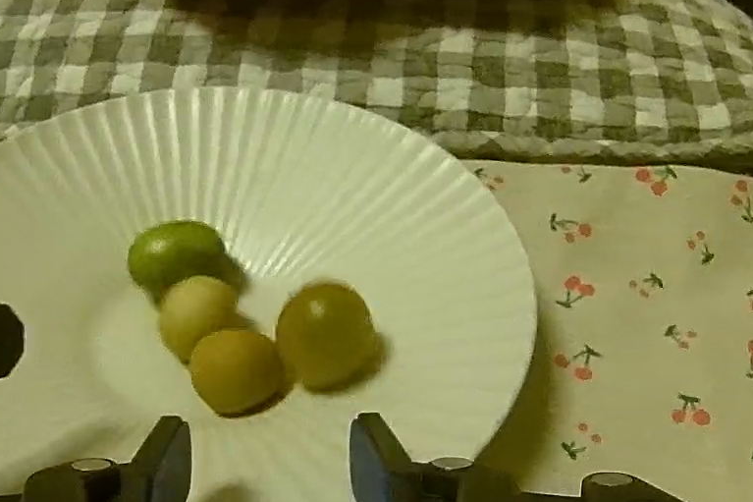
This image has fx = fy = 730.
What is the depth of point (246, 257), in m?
0.270
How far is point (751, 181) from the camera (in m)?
0.263
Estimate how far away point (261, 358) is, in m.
0.214
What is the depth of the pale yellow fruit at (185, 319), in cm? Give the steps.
Physical size ≈ 2.8 cm
Edges: (160, 336), (233, 288)
Size in the image = √((233 - 160)² + (336 - 288)²) = 87 px
Depth = focal length × physical size / size in the image = 730 × 2.8 / 87 = 23.5 cm
